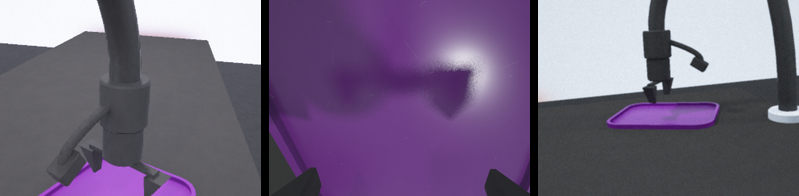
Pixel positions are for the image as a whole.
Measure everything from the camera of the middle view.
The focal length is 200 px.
what depth is the spot at [467, 119] at
Roughly is fine. Don't use digits.
One hundred fifty-two millimetres

what depth is the tray located at [401, 93] at
Roughly is fine. Don't use digits.
One hundred forty millimetres

what depth is the spot at [352, 183] at
Roughly is fine. Don't use digits.
One hundred ninety-five millimetres

what depth is the spot at [370, 170] at
Roughly is fine. Don't use digits.
One hundred eighty-four millimetres

